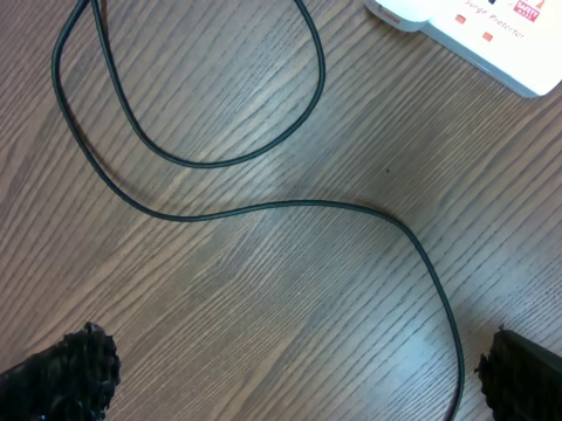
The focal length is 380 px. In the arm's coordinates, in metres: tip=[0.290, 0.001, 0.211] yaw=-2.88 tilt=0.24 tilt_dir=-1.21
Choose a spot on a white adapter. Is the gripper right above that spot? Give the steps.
White adapter: pixel (519, 36)
Going straight down, the gripper lands at: (315, 202)
Error right in the image ≈ 0.138 m
Error up in the image ≈ 0.121 m
Image right, in the arm's axes = (cos(yaw), sin(yaw)) = (cos(-2.88), sin(-2.88)) = (-0.966, -0.259)
Image up, in the arm's axes = (-sin(yaw), cos(yaw)) = (0.259, -0.966)
Move = error right × image right + error up × image up = 0.138 × (-0.966, -0.259) + 0.121 × (0.259, -0.966) = (-0.102, -0.153) m
Target = tip + move = (0.290, 0.001) + (-0.102, -0.153) = (0.188, -0.152) m
Length of the move = √((-0.102)² + (-0.153)²) = 0.184 m
Lined up (within 0.02 m)? 0.184 ≥ 0.02, so no
